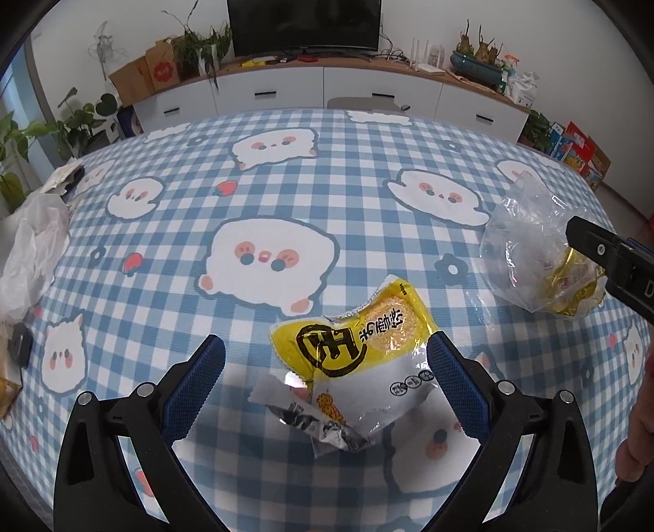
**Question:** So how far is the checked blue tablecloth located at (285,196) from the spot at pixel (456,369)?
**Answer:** 19.0 centimetres

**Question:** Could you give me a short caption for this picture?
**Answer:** Black gripper jaws reach toward a yellow and clear plastic wrapper on a table with a cute animal-print cloth.

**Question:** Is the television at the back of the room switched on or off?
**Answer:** Its screen is dark, so it looks switched off.

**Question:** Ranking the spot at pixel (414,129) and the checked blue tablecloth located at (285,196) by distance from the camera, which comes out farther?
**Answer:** the spot at pixel (414,129)

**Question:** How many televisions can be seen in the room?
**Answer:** Just one

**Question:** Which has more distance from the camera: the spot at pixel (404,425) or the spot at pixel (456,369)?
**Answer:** the spot at pixel (404,425)

